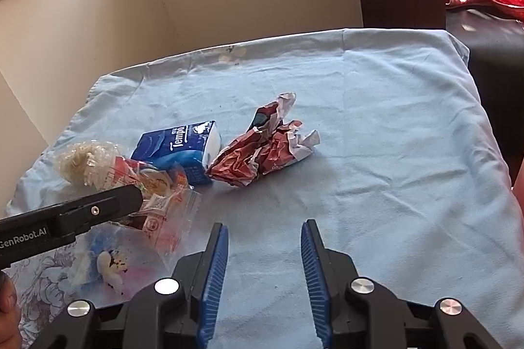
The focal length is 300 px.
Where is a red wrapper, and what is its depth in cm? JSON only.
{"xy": [271, 145], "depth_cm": 21.5}
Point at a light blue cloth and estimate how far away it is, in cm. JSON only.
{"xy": [403, 186], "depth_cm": 18.1}
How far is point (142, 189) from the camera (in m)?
0.201
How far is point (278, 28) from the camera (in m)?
1.362
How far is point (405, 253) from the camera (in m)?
0.147
